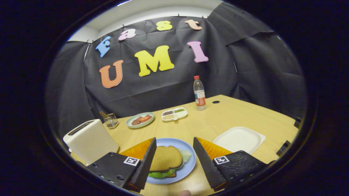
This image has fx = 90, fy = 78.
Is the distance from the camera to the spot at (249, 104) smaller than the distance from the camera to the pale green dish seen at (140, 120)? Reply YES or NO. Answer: YES
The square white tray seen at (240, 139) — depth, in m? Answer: 0.186 m
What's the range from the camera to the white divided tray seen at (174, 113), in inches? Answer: 21.1 in
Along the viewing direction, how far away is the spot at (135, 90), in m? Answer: 0.766 m
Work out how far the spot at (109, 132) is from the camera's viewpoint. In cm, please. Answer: 40.8 cm
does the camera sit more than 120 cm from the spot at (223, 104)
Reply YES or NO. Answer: NO
